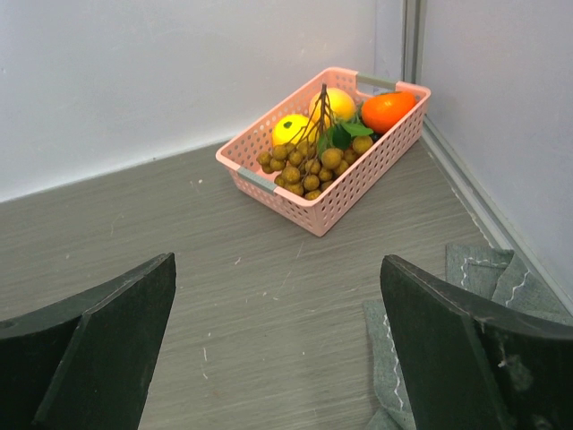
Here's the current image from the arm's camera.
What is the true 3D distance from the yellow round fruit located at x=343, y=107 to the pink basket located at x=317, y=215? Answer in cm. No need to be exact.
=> 23 centimeters
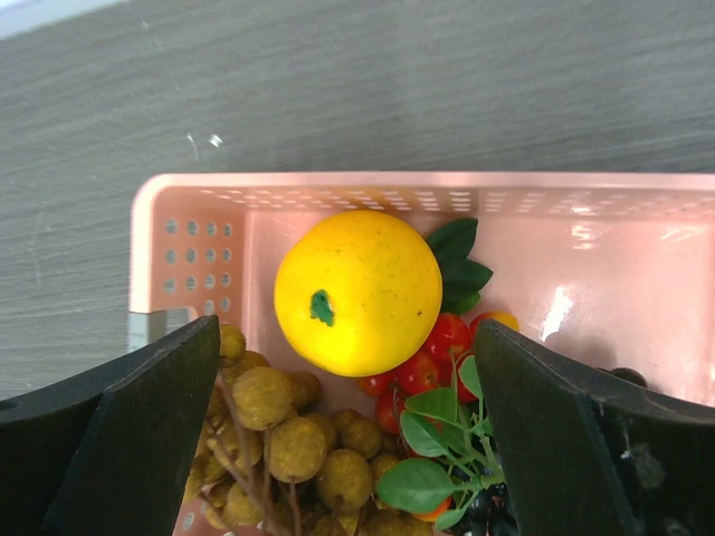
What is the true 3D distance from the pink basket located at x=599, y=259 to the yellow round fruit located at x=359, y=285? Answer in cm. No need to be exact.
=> 13 centimeters
